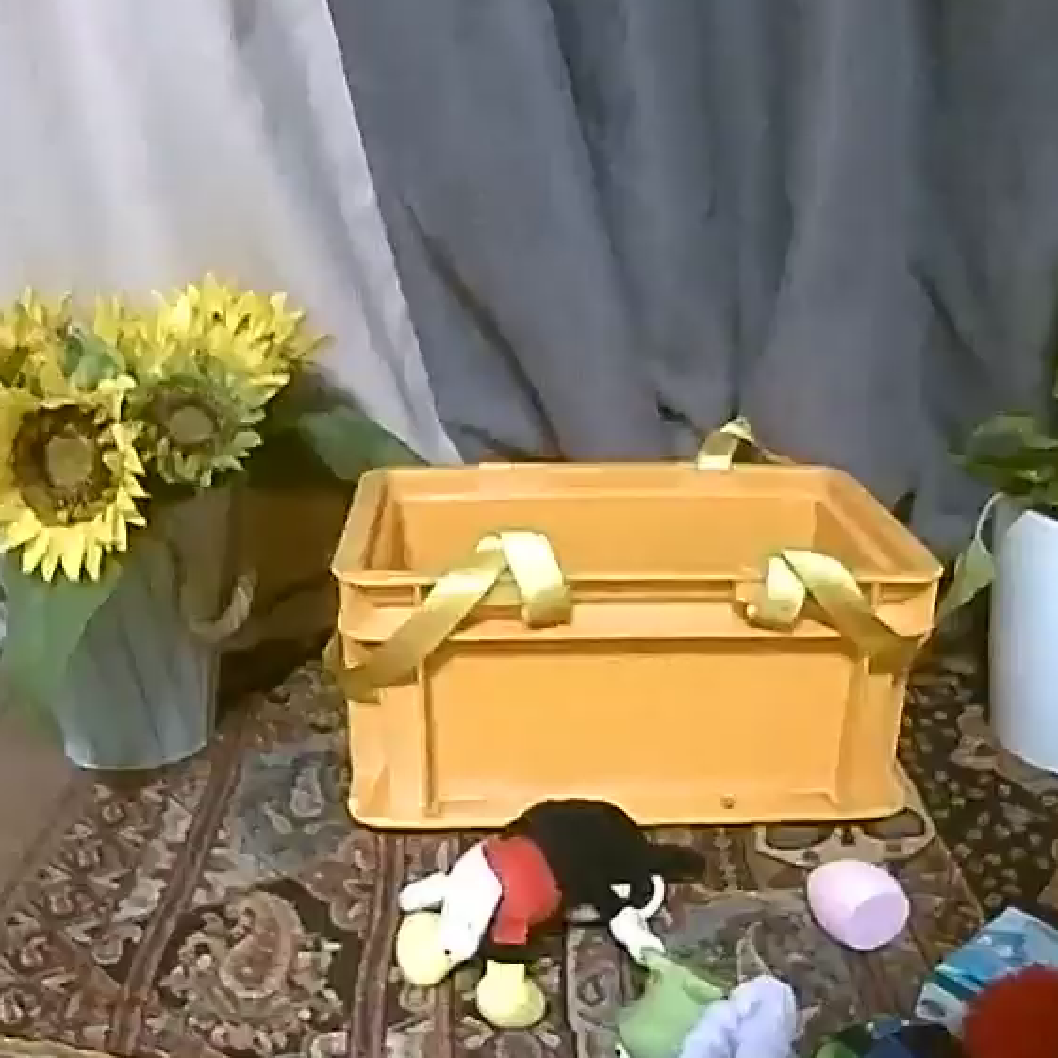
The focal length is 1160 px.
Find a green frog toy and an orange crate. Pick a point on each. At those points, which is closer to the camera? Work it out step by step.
Green frog toy: at (664, 1026), depth ~ 41.4 cm
Orange crate: at (623, 649), depth ~ 54.1 cm
Depths: 41.4 < 54.1
Closer: green frog toy
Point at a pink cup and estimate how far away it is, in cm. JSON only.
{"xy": [859, 904], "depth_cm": 47.0}
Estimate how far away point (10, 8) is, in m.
0.605
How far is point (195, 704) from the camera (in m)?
0.671
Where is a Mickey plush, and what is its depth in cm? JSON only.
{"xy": [521, 904], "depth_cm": 44.8}
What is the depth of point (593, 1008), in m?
0.467
